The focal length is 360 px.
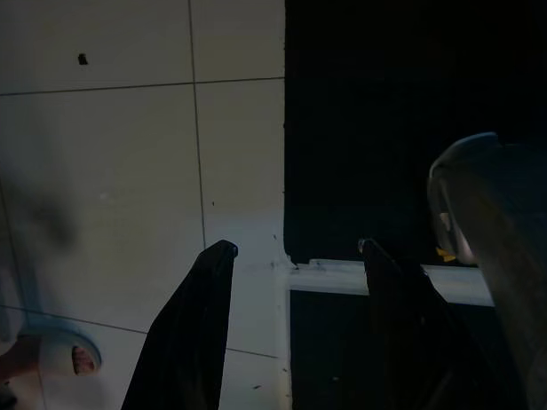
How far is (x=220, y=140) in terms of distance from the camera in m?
0.73

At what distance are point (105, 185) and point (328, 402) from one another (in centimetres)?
71.1

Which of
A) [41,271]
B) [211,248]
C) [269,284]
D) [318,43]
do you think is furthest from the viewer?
[41,271]

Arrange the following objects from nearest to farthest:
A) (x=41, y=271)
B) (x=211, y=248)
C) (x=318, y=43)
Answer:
(x=211, y=248)
(x=318, y=43)
(x=41, y=271)

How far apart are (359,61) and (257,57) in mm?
189

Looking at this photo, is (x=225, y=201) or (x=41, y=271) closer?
(x=225, y=201)

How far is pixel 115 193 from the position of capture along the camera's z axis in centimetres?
83.6

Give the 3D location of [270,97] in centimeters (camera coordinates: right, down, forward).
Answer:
(-0.6, -20.4, 68.2)

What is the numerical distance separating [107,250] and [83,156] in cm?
23.1

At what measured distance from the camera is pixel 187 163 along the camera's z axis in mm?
767

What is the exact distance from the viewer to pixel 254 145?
712mm

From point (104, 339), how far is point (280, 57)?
836 mm

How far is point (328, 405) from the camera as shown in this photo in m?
0.81

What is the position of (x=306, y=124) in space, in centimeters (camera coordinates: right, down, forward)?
(6.1, -14.9, 67.1)

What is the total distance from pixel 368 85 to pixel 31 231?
89.6 centimetres

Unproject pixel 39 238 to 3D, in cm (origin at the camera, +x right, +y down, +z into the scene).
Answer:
(-60.7, 8.6, 92.9)

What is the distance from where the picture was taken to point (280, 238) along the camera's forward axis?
2.423 ft

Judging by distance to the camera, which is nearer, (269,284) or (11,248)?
(269,284)

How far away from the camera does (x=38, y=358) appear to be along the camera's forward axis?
1037 millimetres

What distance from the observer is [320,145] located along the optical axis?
672 millimetres

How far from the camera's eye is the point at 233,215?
29.90 inches

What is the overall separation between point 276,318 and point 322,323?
0.10 metres

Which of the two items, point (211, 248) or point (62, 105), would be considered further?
point (62, 105)
